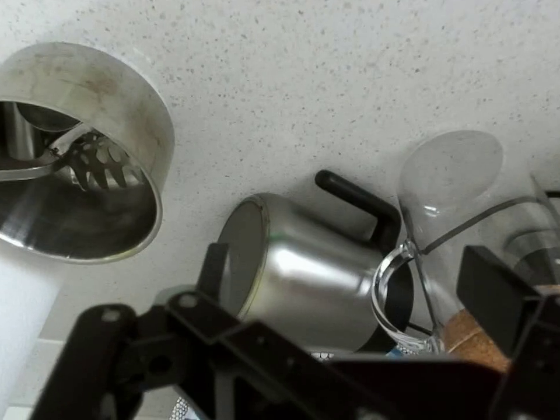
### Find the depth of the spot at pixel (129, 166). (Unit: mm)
414 mm or so.

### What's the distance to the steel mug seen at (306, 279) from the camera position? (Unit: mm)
Close to 384 mm.

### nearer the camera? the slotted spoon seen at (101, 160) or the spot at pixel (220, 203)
The slotted spoon seen at (101, 160), by the look of it.

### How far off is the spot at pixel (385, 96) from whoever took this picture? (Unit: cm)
Close to 37.6 cm.

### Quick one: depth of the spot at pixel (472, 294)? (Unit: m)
Around 0.152 m.

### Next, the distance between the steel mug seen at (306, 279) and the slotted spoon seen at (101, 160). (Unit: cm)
roughly 22.5 cm

